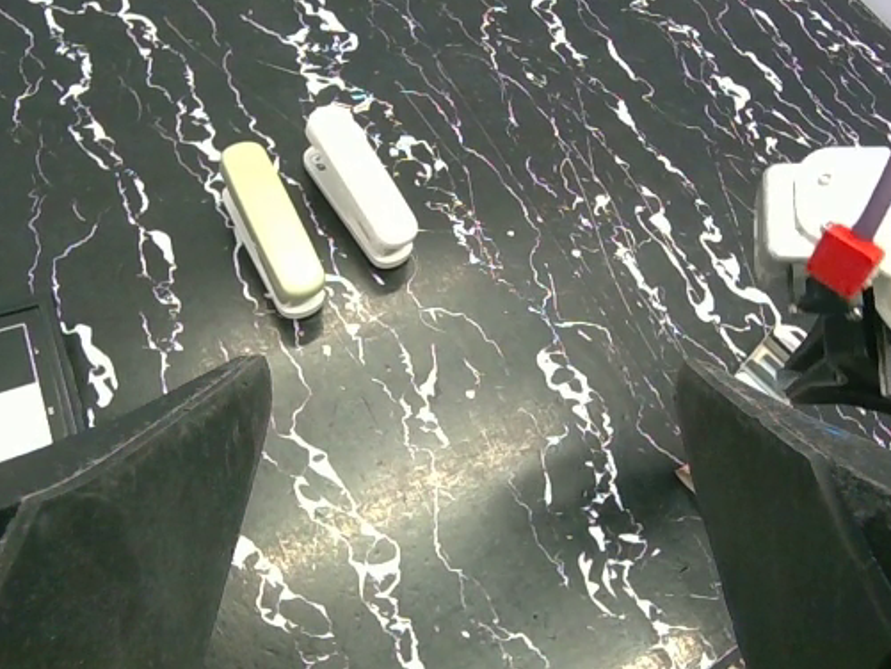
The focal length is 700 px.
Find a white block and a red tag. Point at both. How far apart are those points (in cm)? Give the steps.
White block: at (815, 205), depth ≈ 24.4 cm
Red tag: at (843, 260), depth ≈ 21.9 cm
Difference across the image ≈ 2.1 cm
Depth difference = 24.4 - 21.9 = 2.5 cm
Distance = √(difference across the image² + depth difference²) = √(2.1² + 2.5²) = 3.3 cm
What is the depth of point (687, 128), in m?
0.590
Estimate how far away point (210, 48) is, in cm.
51.6
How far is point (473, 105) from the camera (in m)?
0.547
